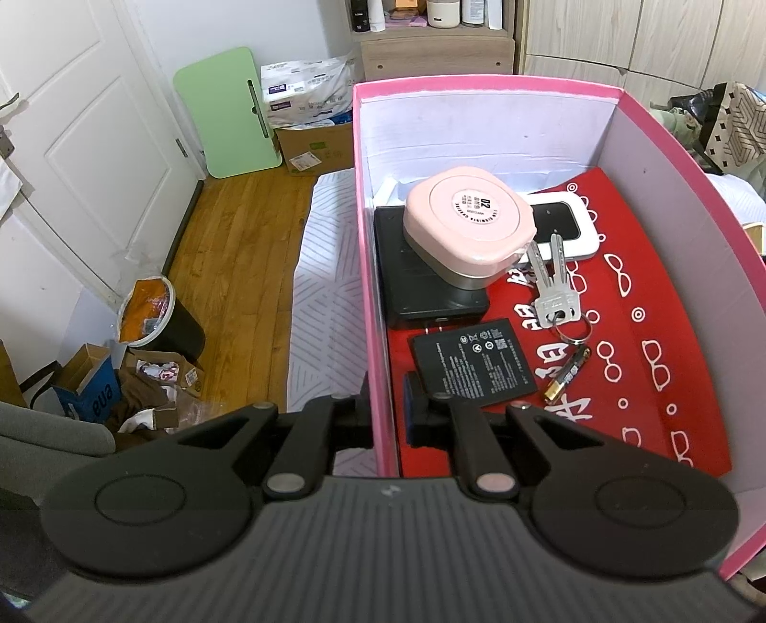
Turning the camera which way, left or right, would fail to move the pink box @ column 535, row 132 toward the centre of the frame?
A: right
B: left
B

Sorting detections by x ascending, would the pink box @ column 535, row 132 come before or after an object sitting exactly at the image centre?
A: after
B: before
A

